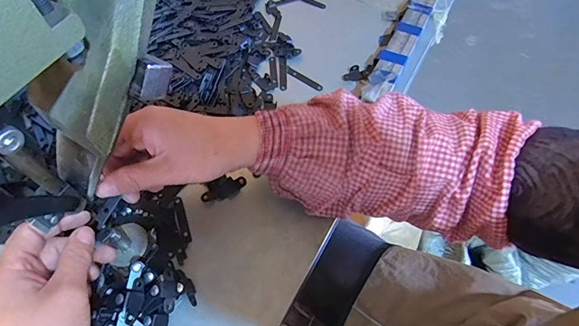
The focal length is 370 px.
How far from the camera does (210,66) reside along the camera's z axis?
1.423 feet

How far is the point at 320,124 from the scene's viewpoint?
0.299m

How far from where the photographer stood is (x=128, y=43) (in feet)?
0.576

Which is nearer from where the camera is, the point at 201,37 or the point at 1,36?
the point at 1,36

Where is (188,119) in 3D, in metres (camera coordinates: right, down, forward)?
(-0.078, -0.034, 0.280)

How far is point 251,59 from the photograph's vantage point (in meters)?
0.455

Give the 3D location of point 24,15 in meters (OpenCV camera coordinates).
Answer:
(-0.098, -0.054, 0.130)

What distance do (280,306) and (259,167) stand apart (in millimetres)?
120

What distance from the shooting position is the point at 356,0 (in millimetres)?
522

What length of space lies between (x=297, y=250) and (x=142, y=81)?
21.4 centimetres

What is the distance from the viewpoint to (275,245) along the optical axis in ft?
1.137

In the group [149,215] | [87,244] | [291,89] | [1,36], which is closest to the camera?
[1,36]

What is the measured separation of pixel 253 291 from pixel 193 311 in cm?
5.4

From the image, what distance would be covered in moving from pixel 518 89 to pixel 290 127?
67.49 inches

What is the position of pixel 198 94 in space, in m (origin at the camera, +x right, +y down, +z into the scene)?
(-0.104, -0.078, 0.415)

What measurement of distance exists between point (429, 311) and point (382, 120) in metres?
0.298

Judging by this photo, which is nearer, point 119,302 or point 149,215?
point 119,302

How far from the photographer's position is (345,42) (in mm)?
474

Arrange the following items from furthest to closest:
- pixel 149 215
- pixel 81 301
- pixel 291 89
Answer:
pixel 291 89 → pixel 149 215 → pixel 81 301

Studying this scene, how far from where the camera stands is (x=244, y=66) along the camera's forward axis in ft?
1.475

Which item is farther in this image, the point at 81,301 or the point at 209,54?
the point at 209,54

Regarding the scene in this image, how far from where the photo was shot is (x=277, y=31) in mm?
486

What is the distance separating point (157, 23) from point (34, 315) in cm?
37.5
